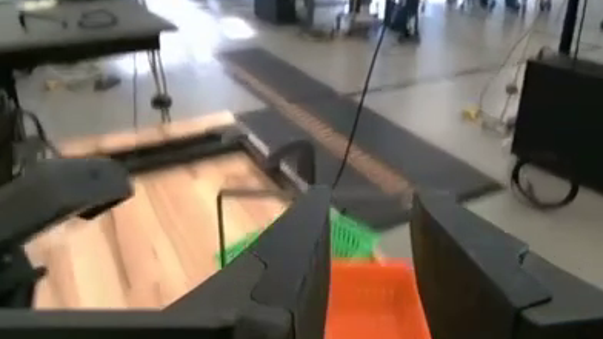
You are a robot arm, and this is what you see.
the orange basket @ x=379, y=321 L-R distance from jaws	Right: 3 cm.
hand-cam up/down offset from the tool axis to the orange basket @ x=379, y=321	Down: 26 cm.
the orange basket @ x=379, y=321 forward separation from the gripper tips along the approach axis	25 cm.
